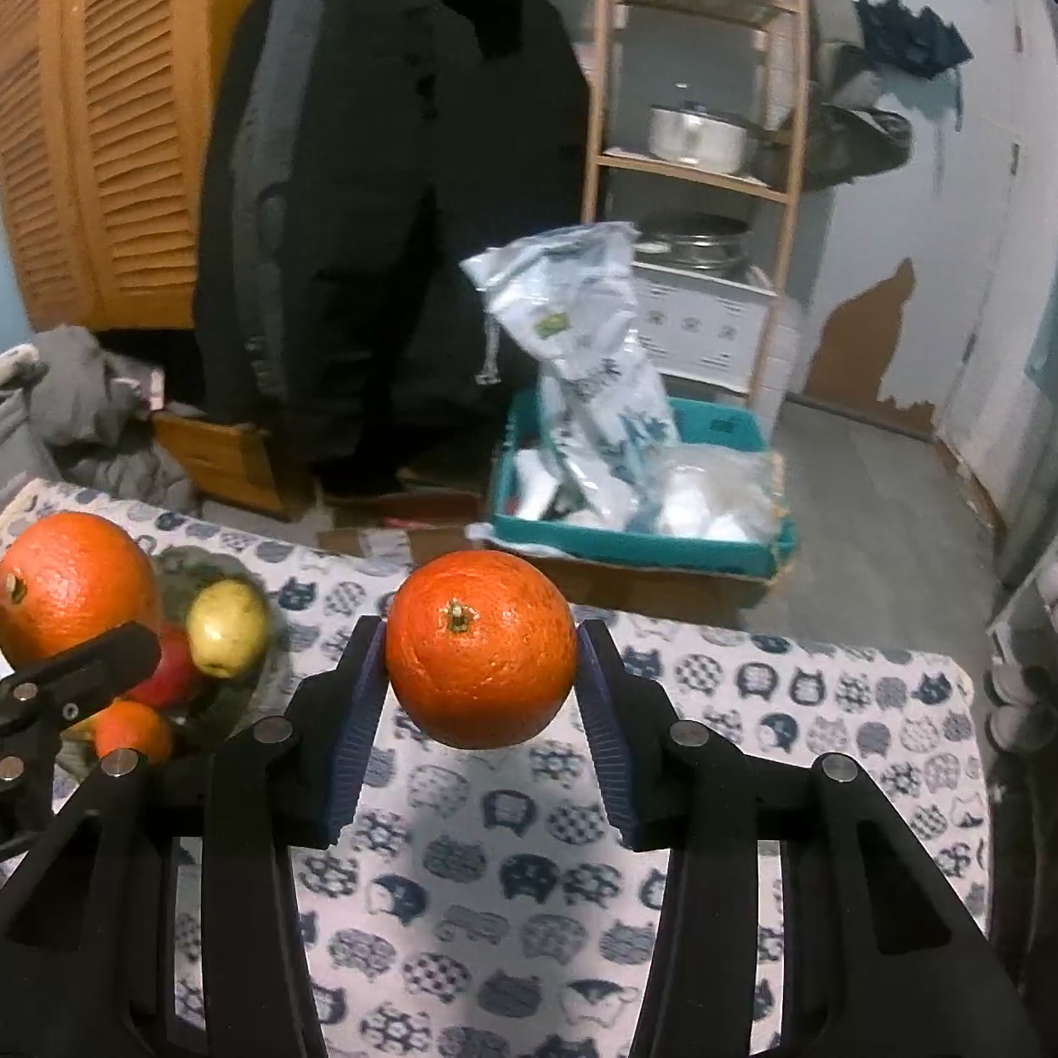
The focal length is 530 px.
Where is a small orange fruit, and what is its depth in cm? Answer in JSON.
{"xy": [134, 731], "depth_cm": 29.3}
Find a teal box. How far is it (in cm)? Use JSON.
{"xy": [673, 548], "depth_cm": 53.5}
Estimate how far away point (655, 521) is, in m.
0.570
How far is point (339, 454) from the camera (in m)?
0.693
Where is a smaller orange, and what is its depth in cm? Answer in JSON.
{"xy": [482, 648], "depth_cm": 9.6}
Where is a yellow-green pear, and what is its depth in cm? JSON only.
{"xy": [228, 629], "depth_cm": 34.3}
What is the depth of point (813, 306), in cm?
126.9
